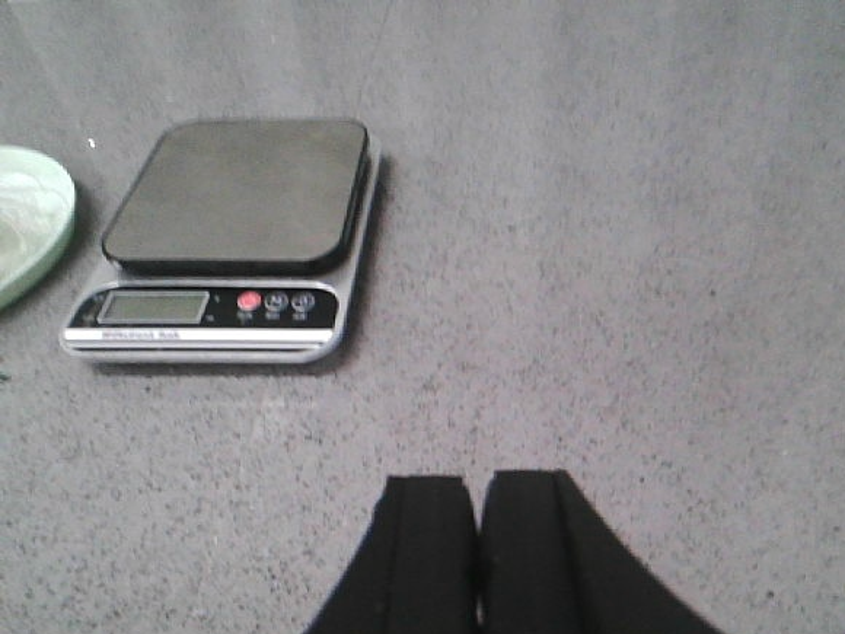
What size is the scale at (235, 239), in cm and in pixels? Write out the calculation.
Real size ≈ 14.2 cm
Edge pixels: (104, 241), (363, 241)
Size in the image = 363 - 104 = 259 px
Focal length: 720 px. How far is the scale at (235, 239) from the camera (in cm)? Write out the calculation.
Distance = focal length * real size / size in the image = 720 * 14.2 / 259 = 39.5 cm
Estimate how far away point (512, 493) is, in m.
0.108
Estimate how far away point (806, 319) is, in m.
0.389
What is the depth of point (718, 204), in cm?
45.8
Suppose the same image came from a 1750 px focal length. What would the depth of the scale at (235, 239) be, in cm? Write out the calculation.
Distance = focal length * real size / size in the image = 1750 * 14.2 / 259 = 95.9 cm
